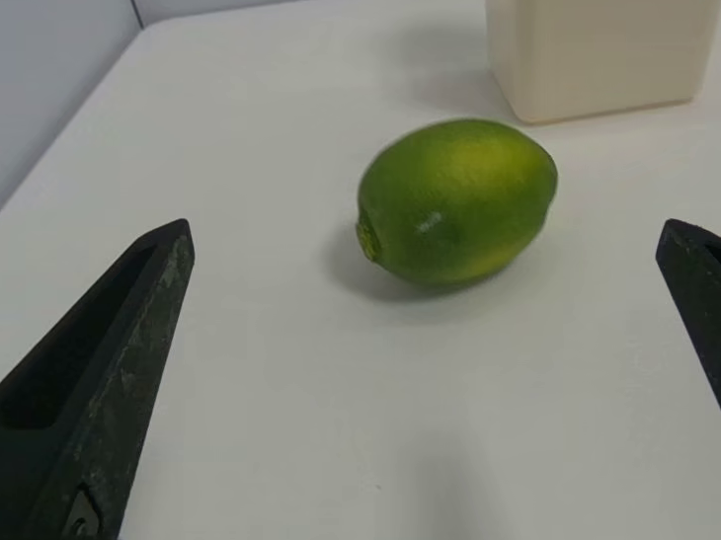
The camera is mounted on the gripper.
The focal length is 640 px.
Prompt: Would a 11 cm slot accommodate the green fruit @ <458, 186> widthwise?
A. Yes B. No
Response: A

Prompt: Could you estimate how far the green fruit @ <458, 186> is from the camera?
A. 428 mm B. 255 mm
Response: B

